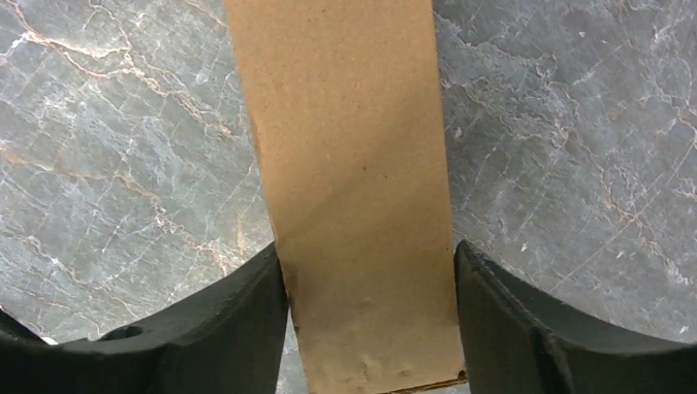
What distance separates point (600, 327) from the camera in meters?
0.075

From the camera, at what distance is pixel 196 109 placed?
0.204 m

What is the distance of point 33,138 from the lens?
0.203 m

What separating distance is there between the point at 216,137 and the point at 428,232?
0.122m

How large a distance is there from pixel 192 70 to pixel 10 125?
0.269 feet

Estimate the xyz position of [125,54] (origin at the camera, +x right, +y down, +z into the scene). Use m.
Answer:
(-0.095, -0.061, 0.196)

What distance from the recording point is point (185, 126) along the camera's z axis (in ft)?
0.674

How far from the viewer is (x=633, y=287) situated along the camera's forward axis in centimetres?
24.4

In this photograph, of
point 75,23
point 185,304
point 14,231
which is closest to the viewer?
point 185,304

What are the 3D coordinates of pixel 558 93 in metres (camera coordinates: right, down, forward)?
(0.102, -0.050, 0.210)

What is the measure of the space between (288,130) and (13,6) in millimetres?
152

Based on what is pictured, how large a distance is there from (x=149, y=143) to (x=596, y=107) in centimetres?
21.4

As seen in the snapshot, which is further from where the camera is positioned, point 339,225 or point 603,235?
point 603,235

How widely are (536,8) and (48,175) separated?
9.23 inches

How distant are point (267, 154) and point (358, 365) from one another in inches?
2.79

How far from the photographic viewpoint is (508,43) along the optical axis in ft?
0.664

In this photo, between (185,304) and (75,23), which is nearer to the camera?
(185,304)

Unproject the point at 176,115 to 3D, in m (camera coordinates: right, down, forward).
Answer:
(-0.076, -0.037, 0.204)

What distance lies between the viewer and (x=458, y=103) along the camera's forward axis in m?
0.209

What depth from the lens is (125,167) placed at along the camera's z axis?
209 mm

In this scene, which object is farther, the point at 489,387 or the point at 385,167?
the point at 385,167

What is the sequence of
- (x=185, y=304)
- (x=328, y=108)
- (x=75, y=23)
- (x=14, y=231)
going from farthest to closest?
(x=14, y=231) → (x=75, y=23) → (x=328, y=108) → (x=185, y=304)

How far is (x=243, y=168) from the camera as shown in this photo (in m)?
0.212
